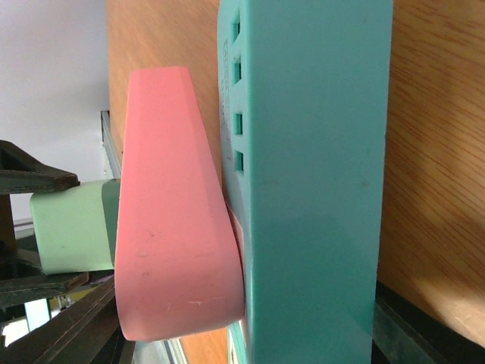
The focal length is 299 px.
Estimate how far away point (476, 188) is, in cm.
6.6
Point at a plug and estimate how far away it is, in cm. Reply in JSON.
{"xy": [72, 228], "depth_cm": 13.2}
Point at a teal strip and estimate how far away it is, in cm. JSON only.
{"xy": [310, 189], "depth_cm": 6.1}
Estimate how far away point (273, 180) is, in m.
0.060
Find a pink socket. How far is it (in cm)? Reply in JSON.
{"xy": [174, 220], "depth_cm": 7.9}
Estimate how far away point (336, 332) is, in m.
0.068
